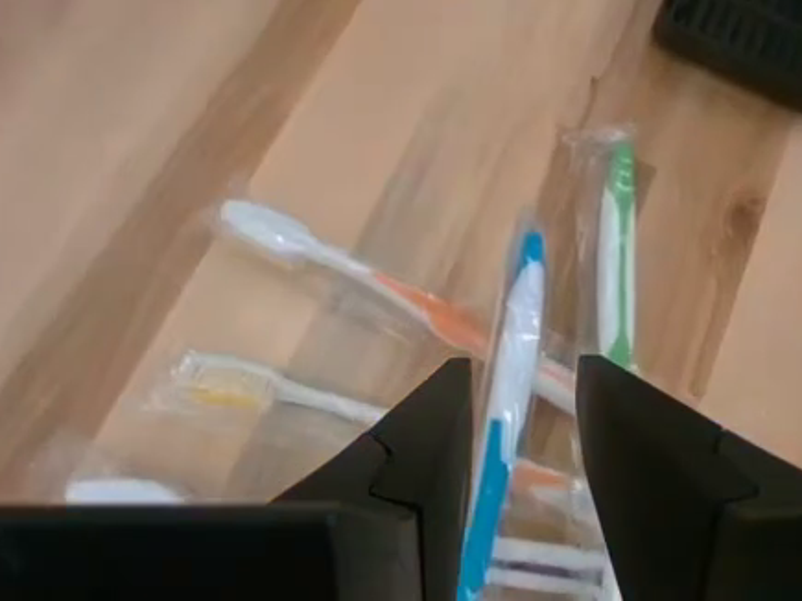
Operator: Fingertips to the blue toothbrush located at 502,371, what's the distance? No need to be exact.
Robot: 9 cm
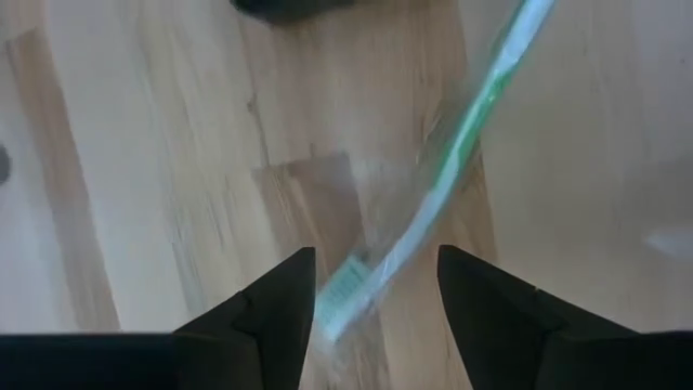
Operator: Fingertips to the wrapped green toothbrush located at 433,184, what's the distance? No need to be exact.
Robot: 3 cm
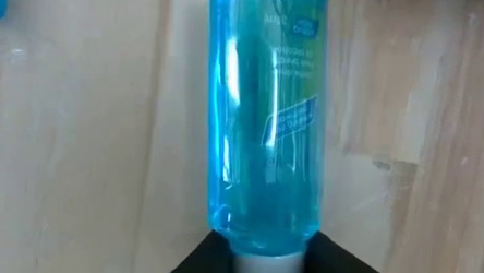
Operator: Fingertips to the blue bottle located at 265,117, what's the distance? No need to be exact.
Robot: 4 cm
